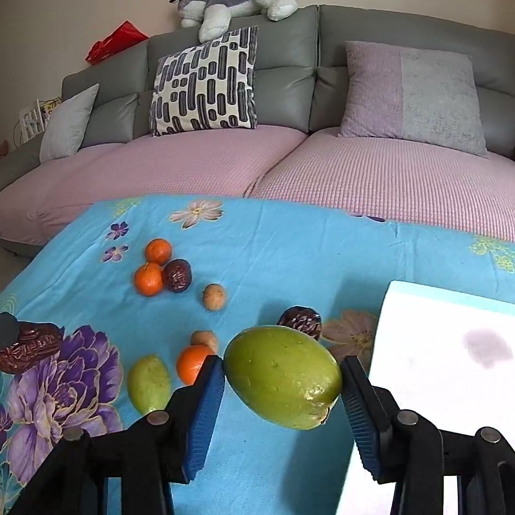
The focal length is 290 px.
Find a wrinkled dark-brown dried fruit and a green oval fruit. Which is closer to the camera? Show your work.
Wrinkled dark-brown dried fruit: at (305, 320), depth ≈ 23.6 cm
Green oval fruit: at (286, 377), depth ≈ 9.9 cm
Comparison: 9.9 < 23.6
Answer: green oval fruit
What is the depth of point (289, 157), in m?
0.620
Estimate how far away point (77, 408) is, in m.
0.205
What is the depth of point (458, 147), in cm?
56.7
